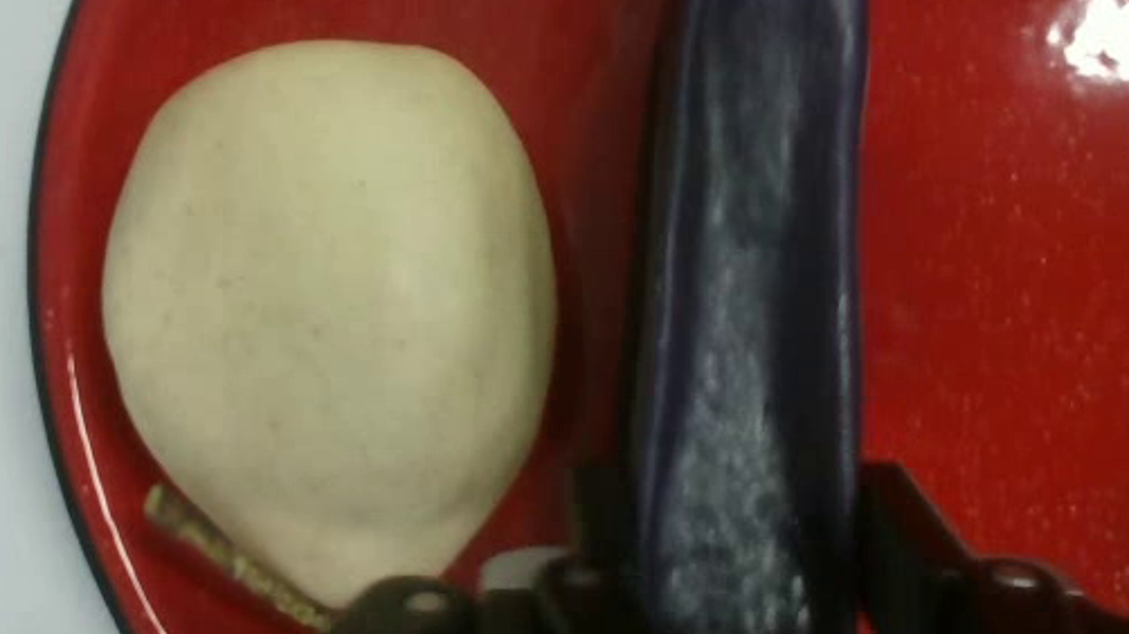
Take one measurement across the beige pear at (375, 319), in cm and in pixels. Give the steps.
Actual size ≈ 7.0 cm
Edge pixels: (116, 379), (555, 278)
Apparent size = √((555 − 116)² + (379 − 278)²) = 450 px
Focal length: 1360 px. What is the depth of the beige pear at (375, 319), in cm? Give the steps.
Distance from the camera = focal length × actual size / apparent size = 1360 × 7.0 / 450 = 21.2 cm
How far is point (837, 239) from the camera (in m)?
0.180
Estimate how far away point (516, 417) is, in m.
0.208
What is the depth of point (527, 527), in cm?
24.5
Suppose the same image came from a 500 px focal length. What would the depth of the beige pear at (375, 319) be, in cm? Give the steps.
Distance from the camera = focal length × actual size / apparent size = 500 × 7.0 / 450 = 7.8 cm
